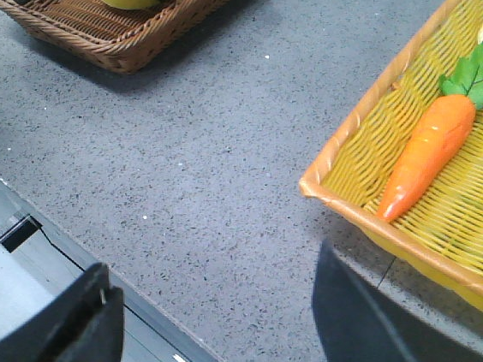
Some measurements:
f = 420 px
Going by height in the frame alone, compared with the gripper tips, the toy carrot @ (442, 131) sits higher.
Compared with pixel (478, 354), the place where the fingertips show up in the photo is higher.
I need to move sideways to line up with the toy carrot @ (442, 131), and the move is 0.183 m to the right.
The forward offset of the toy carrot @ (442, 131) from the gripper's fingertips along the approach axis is 0.232 m.
